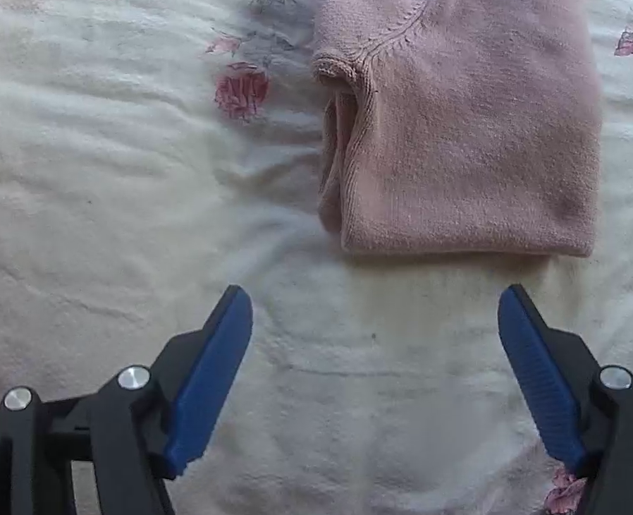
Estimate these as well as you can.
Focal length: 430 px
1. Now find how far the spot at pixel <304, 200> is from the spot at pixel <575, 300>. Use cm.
Looks like 22.1 cm.
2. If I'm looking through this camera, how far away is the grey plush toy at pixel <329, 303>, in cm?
I don't see any grey plush toy in this image.
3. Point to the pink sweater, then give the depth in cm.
<465, 104>, 25.6 cm
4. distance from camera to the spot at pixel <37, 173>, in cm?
23.3 cm from the camera.
